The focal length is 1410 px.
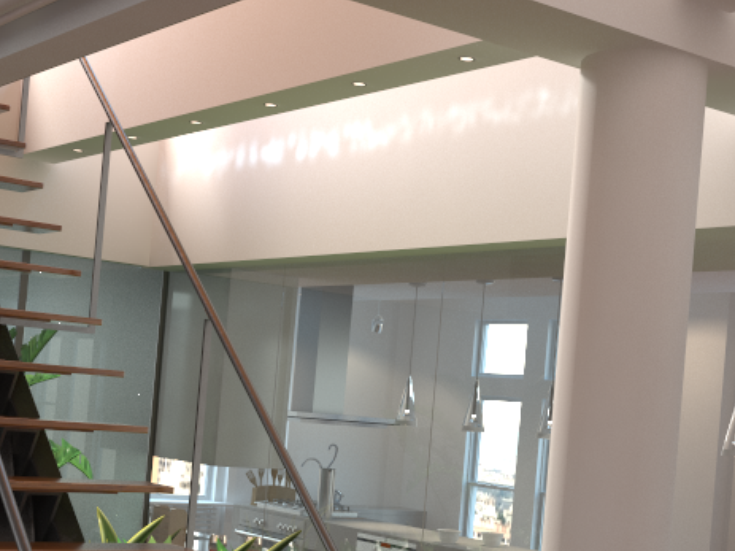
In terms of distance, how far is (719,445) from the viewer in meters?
10.0

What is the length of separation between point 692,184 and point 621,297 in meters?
0.35

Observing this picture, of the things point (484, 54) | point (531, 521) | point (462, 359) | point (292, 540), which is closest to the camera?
point (484, 54)

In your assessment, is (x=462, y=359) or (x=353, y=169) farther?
(x=353, y=169)

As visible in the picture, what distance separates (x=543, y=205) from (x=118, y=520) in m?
3.43

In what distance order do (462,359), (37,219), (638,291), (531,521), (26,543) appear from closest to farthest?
(26,543)
(638,291)
(531,521)
(462,359)
(37,219)

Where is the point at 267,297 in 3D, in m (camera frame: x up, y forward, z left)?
(-0.11, 6.67, 0.47)

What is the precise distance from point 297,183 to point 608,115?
2890mm

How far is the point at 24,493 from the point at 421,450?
202cm

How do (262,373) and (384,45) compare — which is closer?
(384,45)

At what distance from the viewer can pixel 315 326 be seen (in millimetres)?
6308

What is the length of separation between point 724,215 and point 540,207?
0.84m

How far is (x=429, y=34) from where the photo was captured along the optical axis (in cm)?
431

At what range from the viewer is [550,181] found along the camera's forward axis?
16.1 ft

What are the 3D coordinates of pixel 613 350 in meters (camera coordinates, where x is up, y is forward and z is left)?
(-0.18, 3.46, -0.61)

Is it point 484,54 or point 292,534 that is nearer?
point 484,54

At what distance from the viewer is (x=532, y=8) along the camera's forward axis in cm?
329

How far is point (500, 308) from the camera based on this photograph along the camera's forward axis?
17.3 ft

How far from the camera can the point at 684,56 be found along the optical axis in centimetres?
354

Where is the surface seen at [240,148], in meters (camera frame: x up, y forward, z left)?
(0.59, 6.74, 0.59)

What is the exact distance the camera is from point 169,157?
734 cm

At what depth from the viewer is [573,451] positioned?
348cm

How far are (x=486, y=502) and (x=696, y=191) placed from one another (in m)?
1.98
